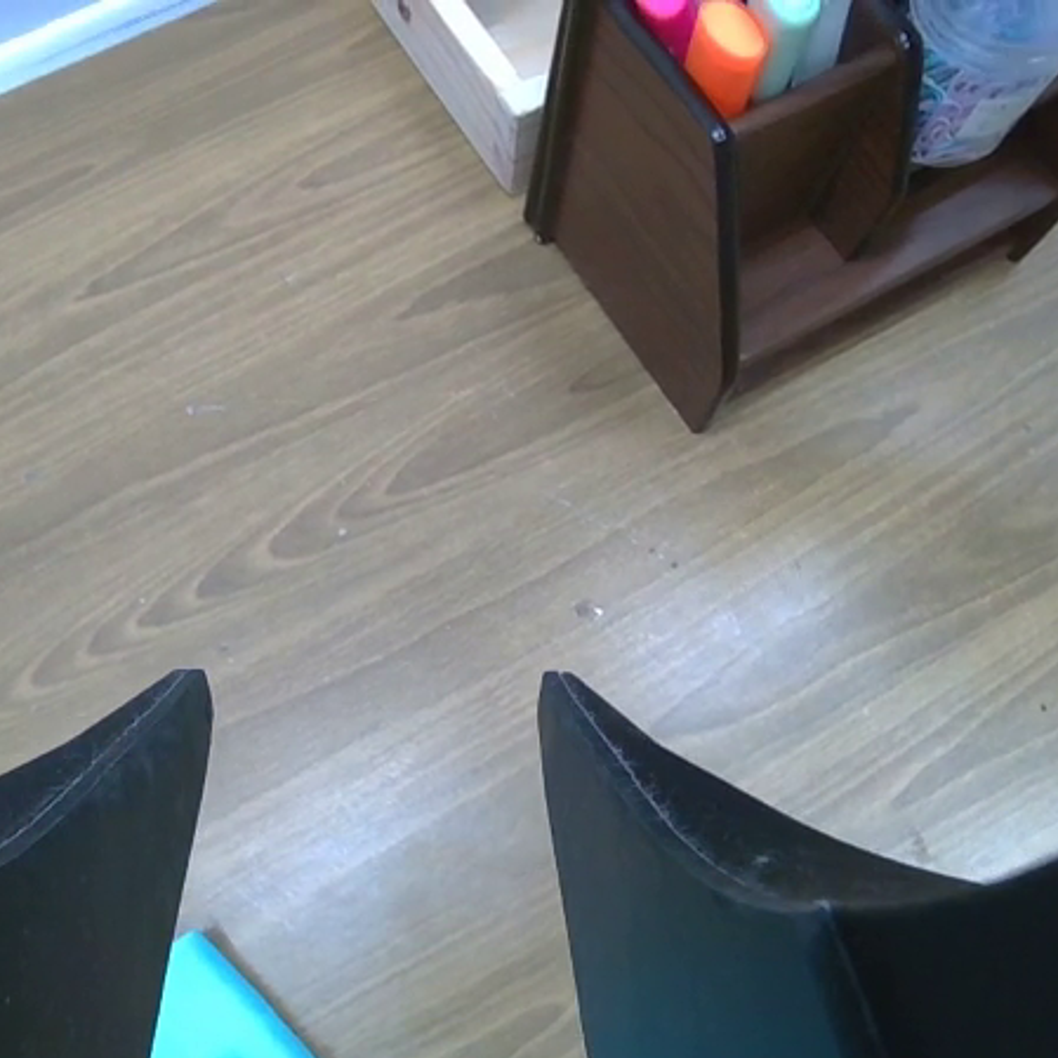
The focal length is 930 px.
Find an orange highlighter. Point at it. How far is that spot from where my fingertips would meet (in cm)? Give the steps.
Where the fingertips would meet: pixel (371, 693), depth ≈ 14.9 cm
Orange highlighter: pixel (726, 53), depth ≈ 28.5 cm
Ahead = object depth - fingertip depth = 28.5 - 14.9 = 13.6 cm
Right of the fingertips ≈ 10.5 cm
Down from the fingertips ≈ -18.2 cm
Total distance = sqrt(ahead^2 + right^2 + down^2) = sqrt(13.6^2 + 10.5^2 + (-18.2)^2) = 25.0 cm
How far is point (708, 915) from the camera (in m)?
0.07
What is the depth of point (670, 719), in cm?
36.7
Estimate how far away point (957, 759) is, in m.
0.36
